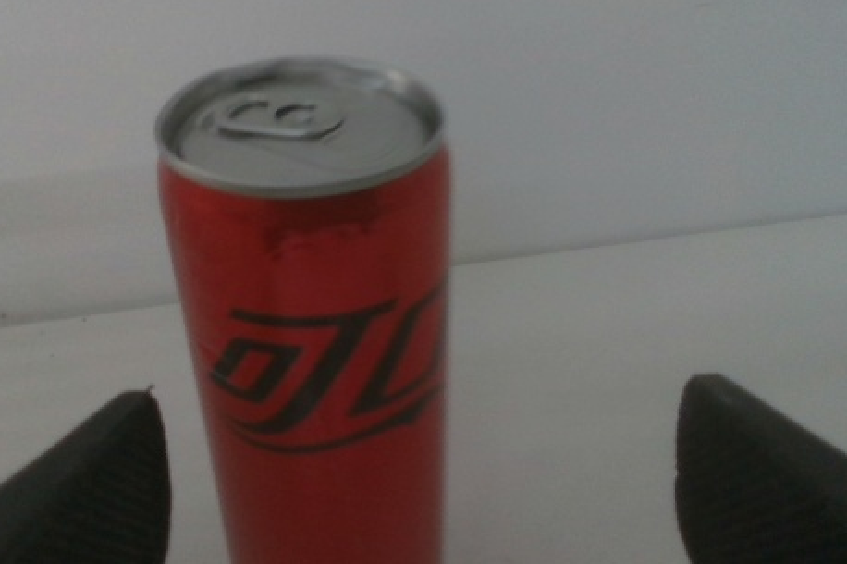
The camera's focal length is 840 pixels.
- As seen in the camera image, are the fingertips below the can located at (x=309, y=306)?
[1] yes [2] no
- [1]
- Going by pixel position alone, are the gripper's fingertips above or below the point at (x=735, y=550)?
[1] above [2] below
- [1]
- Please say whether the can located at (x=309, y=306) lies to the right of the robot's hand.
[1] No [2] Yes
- [1]
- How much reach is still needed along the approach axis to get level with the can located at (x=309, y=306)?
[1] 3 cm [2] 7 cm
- [2]
